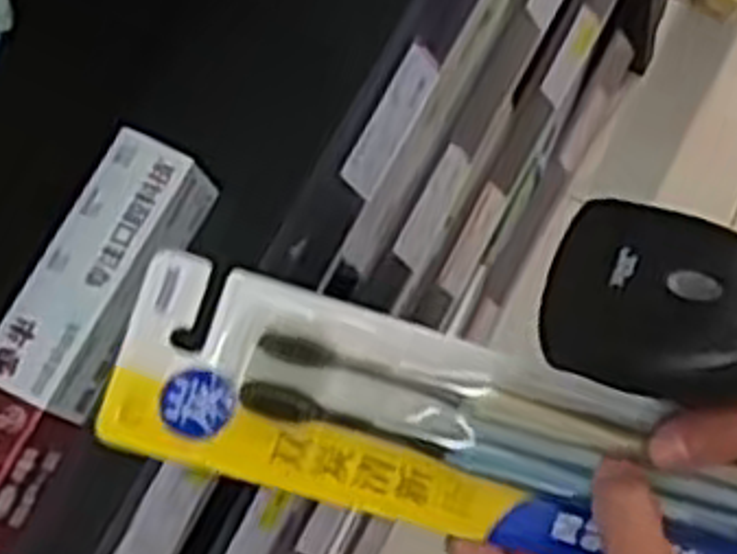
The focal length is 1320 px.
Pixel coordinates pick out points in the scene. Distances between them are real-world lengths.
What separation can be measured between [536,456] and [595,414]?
2.5cm

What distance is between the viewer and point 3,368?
2.308 ft

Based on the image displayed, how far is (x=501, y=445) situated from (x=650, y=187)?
3.759 feet

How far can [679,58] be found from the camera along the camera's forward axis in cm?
153.2

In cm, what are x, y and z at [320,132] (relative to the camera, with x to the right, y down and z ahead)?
(-3.2, -9.8, 90.2)

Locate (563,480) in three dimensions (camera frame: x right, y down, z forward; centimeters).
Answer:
(6.7, 7.0, 45.2)

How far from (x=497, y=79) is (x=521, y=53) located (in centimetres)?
3.4

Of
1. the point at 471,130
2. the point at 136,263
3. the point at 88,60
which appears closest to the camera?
the point at 136,263

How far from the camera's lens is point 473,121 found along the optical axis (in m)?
0.981

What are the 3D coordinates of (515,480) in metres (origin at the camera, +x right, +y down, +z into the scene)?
(0.050, 0.069, 0.450)

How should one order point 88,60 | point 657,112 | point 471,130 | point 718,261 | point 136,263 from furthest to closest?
point 657,112 → point 471,130 → point 88,60 → point 136,263 → point 718,261

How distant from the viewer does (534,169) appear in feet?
4.521

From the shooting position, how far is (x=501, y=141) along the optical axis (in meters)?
1.119

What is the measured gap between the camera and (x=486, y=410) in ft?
1.472

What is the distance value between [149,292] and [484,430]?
11.9 cm

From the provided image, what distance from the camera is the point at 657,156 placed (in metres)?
1.545

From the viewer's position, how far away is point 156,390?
17.52 inches

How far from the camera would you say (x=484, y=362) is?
0.450 m

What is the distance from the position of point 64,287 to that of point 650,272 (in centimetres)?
37.1

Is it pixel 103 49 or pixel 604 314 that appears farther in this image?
pixel 103 49

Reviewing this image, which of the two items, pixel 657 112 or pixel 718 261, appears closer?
pixel 718 261

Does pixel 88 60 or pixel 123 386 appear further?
pixel 88 60

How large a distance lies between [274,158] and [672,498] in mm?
492
